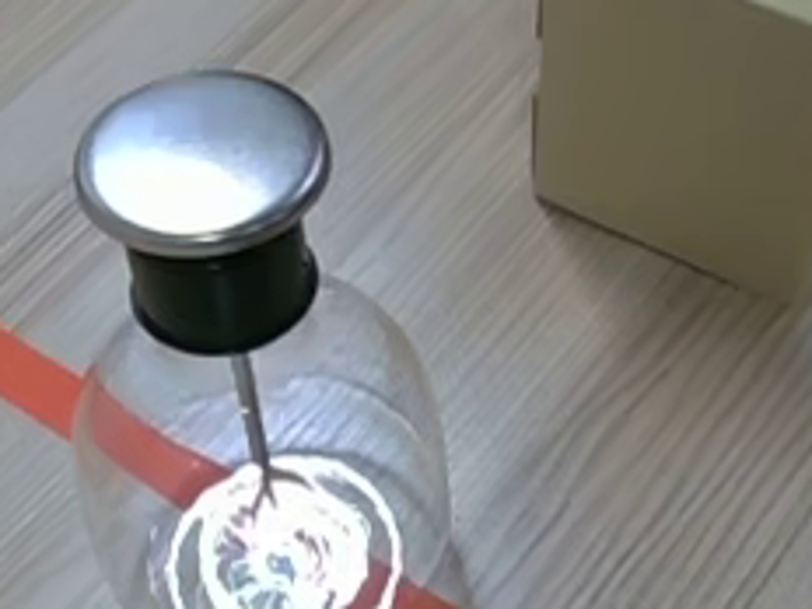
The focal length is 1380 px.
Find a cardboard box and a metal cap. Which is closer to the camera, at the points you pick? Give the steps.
Cardboard box: pixel (715, 64), depth ~ 37.2 cm
Metal cap: pixel (201, 162), depth ~ 26.2 cm
Compare the depths: 26.2 < 37.2
Closer to the camera: metal cap
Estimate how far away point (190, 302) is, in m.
0.274
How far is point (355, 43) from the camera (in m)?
0.507
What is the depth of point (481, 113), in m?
0.482
